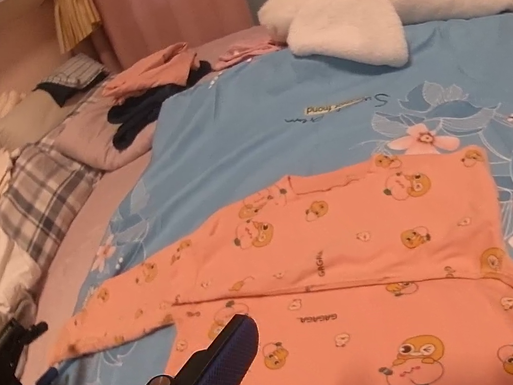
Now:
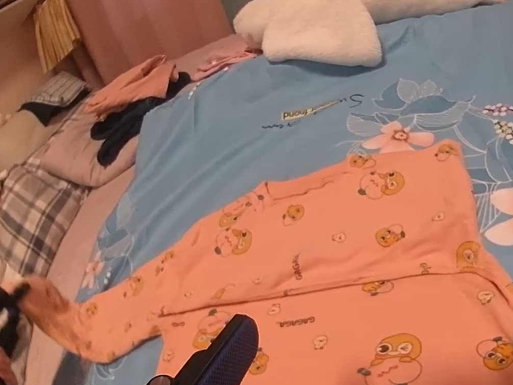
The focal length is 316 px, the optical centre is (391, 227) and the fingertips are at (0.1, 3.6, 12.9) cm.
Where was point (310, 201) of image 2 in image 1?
[334, 198]
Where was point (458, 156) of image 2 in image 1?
[484, 163]
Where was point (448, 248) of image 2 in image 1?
[473, 253]
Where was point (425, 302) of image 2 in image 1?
[449, 305]
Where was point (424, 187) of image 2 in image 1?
[450, 191]
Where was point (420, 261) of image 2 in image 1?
[444, 264]
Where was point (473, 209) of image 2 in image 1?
[498, 216]
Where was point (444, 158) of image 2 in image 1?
[471, 164]
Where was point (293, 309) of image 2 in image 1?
[315, 305]
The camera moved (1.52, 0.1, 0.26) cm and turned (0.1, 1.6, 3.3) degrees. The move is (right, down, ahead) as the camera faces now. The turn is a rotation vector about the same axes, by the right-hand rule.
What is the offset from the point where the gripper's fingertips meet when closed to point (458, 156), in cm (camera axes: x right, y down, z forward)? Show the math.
In image 1: (484, 163)
Lens distortion: too large to triangulate
Depth by eye ≈ 31.1 cm
Right of the camera ≈ 6.8 cm
Down from the camera ≈ -7.2 cm
From the fingertips = (right, down, depth) - fingertips = (6.8, -7.2, 31.1) - (0.1, 3.6, 12.9) = (6.7, -10.8, 18.2) cm
Would the fingertips close on that exact spot? no
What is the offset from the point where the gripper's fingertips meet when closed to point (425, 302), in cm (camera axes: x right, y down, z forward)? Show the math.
In image 1: (449, 305)
Lens distortion: too large to triangulate
Depth by eye ≈ 23.0 cm
Right of the camera = (x - centre x) · depth / focal length = (425 - 391) · 23.0 / 316 = 2.5 cm
Down from the camera = (y - centre y) · depth / focal length = (302 - 227) · 23.0 / 316 = 5.5 cm
From the fingertips = (right, down, depth) - fingertips = (2.5, 5.5, 23.0) - (0.1, 3.6, 12.9) = (2.4, 1.9, 10.1) cm
Would the fingertips close on that exact spot? no
